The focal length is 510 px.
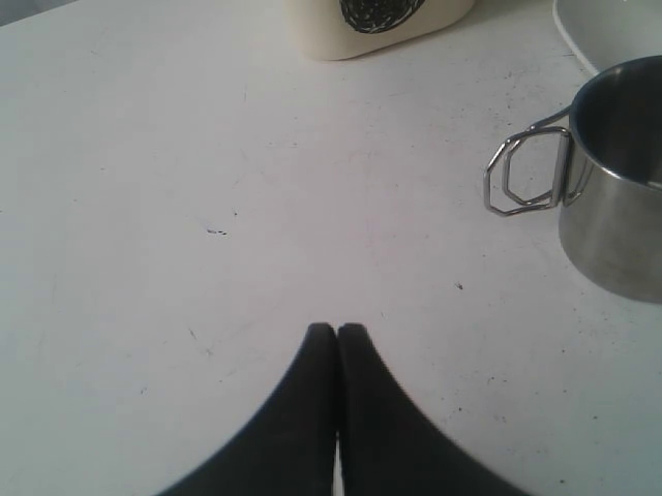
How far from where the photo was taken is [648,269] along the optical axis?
21.8cm

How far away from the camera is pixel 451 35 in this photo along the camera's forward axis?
40.4 cm

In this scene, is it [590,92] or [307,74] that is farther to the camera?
[307,74]

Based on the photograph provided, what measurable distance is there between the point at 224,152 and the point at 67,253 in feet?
0.404

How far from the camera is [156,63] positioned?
0.478 meters

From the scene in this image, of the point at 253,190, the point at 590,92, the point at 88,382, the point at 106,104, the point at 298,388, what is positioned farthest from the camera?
the point at 106,104

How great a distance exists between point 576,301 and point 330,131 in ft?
0.637

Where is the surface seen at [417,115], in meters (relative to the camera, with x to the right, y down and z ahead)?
(0.060, -0.076, 0.350)

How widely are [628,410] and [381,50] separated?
0.309 meters

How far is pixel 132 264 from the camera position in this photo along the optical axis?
315 millimetres

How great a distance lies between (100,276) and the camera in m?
0.314

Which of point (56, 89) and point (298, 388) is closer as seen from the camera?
point (298, 388)

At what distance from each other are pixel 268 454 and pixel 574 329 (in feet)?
0.664

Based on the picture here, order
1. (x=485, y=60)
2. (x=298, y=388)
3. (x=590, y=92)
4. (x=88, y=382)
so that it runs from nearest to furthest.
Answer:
(x=298, y=388) → (x=590, y=92) → (x=88, y=382) → (x=485, y=60)

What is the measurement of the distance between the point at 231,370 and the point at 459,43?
29.5cm

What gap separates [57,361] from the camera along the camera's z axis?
28.0 centimetres

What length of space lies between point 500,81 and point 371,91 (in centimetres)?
9.0

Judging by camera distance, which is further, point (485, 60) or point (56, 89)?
point (56, 89)

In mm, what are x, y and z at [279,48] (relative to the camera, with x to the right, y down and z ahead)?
(-44, -156, 449)

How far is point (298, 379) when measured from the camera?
89mm

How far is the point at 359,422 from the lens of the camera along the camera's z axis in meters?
0.077

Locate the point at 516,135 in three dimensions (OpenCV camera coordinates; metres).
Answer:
(0.113, -0.054, 0.308)

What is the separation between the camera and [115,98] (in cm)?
45.1
